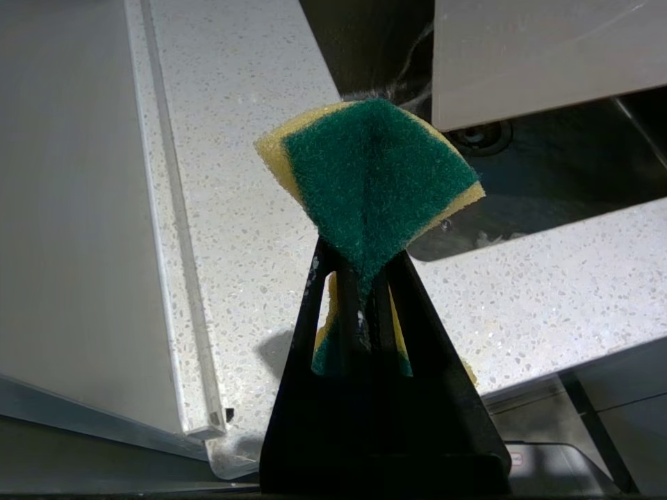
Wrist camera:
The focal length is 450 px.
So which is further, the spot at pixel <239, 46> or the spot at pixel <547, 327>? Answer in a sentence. The spot at pixel <239, 46> lies farther out.
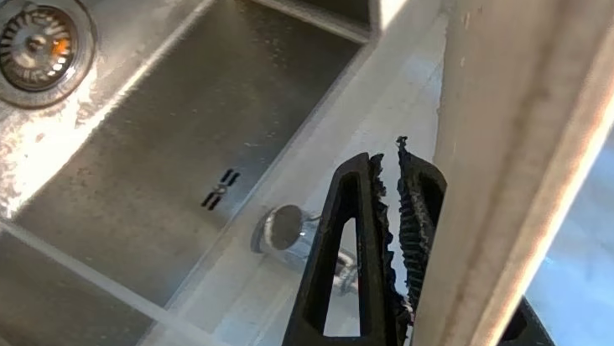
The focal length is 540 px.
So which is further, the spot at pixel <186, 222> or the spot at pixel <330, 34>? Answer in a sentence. The spot at pixel <330, 34> lies farther out.
